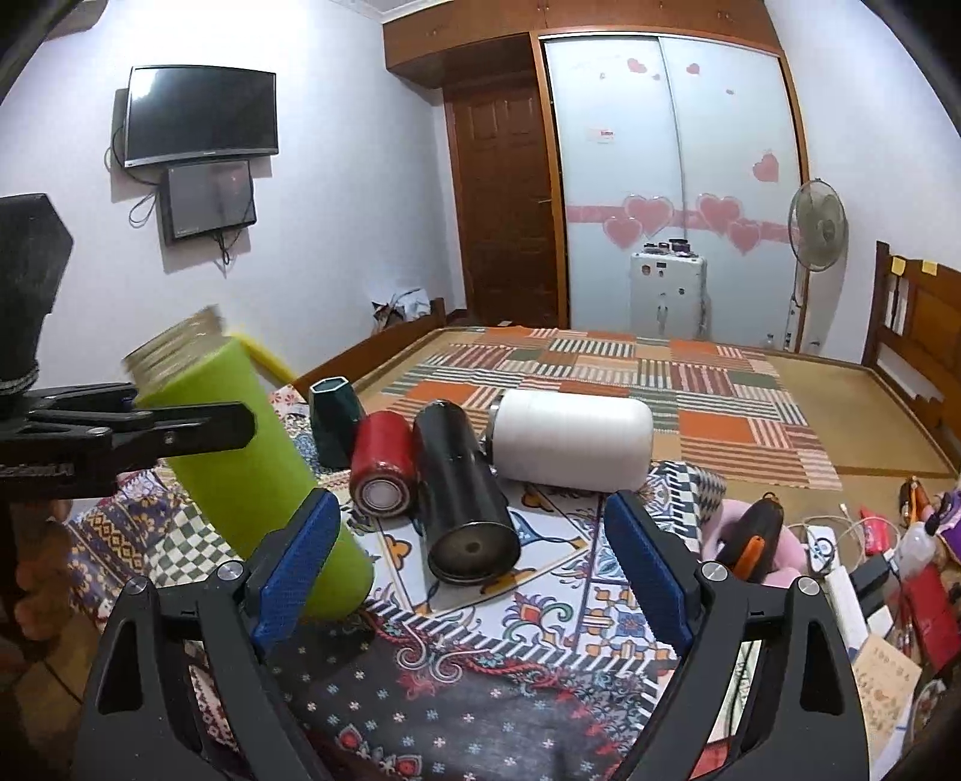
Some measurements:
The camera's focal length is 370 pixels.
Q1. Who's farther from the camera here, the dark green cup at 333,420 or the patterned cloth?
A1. dark green cup

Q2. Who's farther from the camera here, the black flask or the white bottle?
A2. white bottle

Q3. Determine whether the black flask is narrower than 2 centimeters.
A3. no

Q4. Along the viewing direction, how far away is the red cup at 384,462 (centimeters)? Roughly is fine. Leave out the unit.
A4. 30

